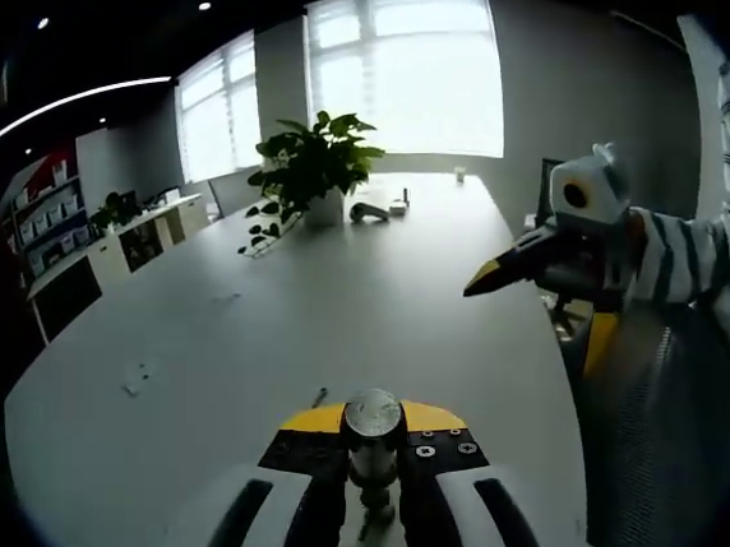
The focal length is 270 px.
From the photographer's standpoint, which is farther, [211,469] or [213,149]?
[213,149]

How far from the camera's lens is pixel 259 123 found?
8.114ft

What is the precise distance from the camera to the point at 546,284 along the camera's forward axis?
1.081m

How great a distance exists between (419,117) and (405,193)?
154.0 centimetres

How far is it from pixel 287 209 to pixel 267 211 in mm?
60

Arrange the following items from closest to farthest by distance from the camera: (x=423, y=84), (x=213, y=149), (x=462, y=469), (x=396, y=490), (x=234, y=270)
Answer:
1. (x=462, y=469)
2. (x=396, y=490)
3. (x=234, y=270)
4. (x=423, y=84)
5. (x=213, y=149)

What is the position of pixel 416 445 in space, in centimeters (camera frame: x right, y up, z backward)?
(1.7, -5.6, -7.5)

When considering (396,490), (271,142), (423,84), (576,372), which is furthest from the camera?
(423,84)

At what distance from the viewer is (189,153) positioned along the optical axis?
3.111 meters

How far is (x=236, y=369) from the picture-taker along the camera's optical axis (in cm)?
33.2

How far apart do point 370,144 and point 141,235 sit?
3.326m

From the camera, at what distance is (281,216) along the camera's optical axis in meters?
0.716

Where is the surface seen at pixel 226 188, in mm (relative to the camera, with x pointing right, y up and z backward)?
(-843, 530, -1445)

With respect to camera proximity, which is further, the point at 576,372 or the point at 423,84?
the point at 423,84

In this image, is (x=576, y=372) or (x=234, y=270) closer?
(x=576, y=372)

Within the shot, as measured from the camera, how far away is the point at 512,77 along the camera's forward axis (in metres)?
1.553

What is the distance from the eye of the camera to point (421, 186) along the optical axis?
4.337ft

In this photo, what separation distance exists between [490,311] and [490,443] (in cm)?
23.1

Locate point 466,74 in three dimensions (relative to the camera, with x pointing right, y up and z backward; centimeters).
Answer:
(84.3, 169.6, -171.7)

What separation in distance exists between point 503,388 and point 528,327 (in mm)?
135

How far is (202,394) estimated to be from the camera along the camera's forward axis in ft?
0.945

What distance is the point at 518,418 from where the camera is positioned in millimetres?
229

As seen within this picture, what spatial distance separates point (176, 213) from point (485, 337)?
3292mm
